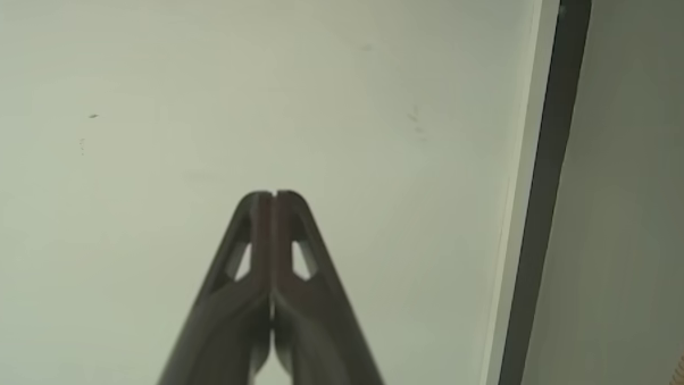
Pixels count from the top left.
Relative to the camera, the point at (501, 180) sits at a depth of 0.761 meters.
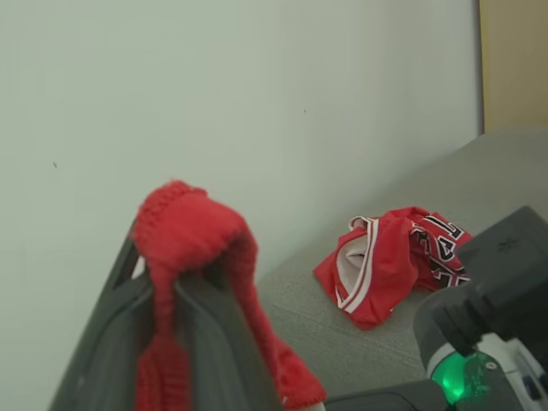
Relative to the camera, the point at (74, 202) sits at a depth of 0.617 meters.
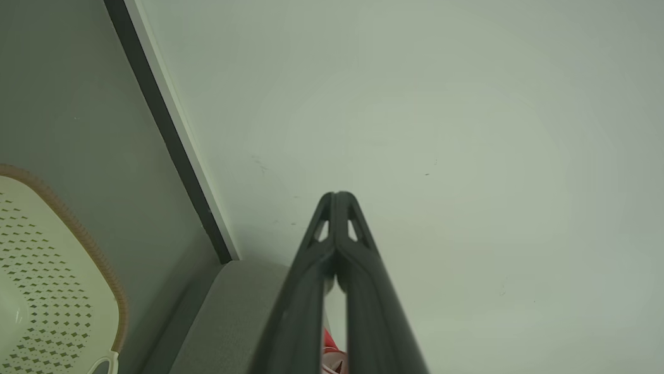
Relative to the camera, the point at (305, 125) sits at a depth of 0.663 meters.
